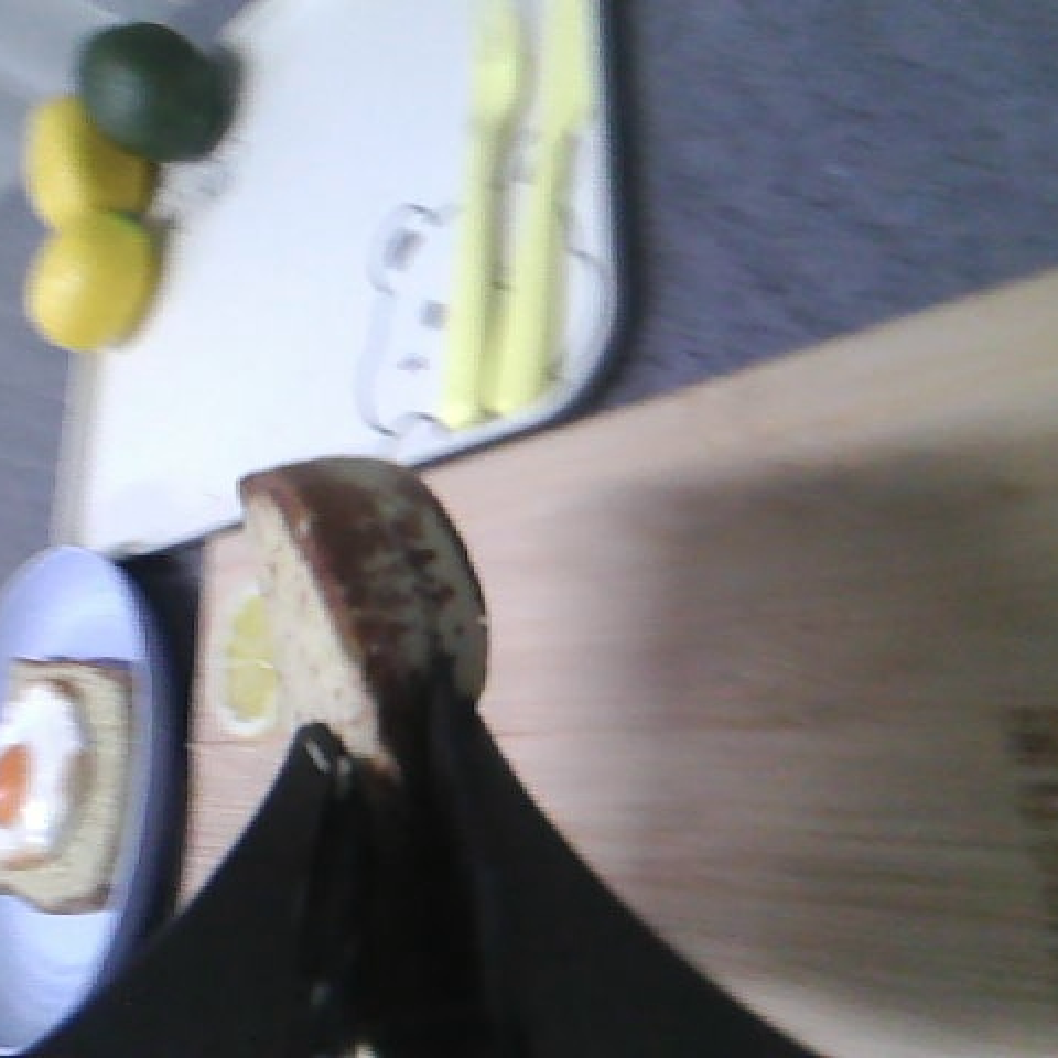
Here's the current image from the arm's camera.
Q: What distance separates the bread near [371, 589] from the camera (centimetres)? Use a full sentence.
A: Looking through the camera, the bread near [371, 589] is about 10.9 centimetres away.
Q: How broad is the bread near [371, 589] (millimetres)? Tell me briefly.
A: Edge to edge, the bread near [371, 589] spans 23 millimetres.
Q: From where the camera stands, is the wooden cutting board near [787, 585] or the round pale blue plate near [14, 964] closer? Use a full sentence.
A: In the comparison between the wooden cutting board near [787, 585] and the round pale blue plate near [14, 964], the closer to the camera is the wooden cutting board.
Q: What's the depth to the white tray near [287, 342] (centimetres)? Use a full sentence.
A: The white tray near [287, 342] is at a depth of 47.2 centimetres.
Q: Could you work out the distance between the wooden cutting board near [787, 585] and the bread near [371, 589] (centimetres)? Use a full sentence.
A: distance from the wooden cutting board near [787, 585] to the bread near [371, 589] is roughly 16.8 centimetres
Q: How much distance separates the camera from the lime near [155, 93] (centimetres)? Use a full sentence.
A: The camera is separated from the lime near [155, 93] by 53.0 centimetres.
